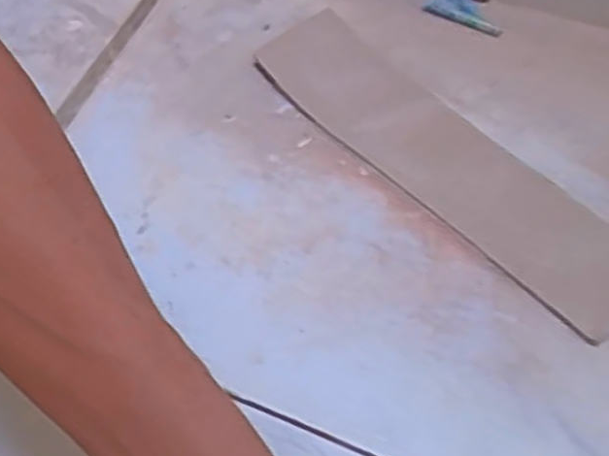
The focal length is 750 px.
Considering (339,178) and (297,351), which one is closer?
(297,351)

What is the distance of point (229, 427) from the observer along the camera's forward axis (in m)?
0.23

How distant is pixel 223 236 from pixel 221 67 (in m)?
0.14

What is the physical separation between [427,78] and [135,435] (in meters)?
0.37

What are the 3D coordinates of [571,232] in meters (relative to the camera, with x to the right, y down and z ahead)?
(0.156, 0.002, 0.468)

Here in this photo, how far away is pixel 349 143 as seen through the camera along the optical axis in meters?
0.49

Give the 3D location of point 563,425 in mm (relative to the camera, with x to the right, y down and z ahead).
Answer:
(131, 101, 408)

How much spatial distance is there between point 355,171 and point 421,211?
0.05 metres

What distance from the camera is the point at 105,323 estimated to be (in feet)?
0.75

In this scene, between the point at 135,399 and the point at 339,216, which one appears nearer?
the point at 135,399

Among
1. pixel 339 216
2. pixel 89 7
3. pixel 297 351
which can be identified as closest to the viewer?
pixel 297 351

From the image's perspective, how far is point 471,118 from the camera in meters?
0.52

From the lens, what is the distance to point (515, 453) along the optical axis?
397 millimetres

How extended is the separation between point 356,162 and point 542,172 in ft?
0.38

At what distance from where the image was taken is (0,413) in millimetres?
383

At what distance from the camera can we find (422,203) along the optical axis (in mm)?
473

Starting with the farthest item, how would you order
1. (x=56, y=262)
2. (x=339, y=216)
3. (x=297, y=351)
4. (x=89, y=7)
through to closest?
(x=89, y=7)
(x=339, y=216)
(x=297, y=351)
(x=56, y=262)

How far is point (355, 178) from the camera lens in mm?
484

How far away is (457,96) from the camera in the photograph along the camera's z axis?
52.4cm

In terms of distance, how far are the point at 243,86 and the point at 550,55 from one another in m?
0.22

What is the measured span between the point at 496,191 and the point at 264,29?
20.5 centimetres

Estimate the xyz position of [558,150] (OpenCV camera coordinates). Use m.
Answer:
(0.163, -0.051, 0.510)

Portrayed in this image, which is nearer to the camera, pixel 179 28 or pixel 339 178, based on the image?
pixel 339 178
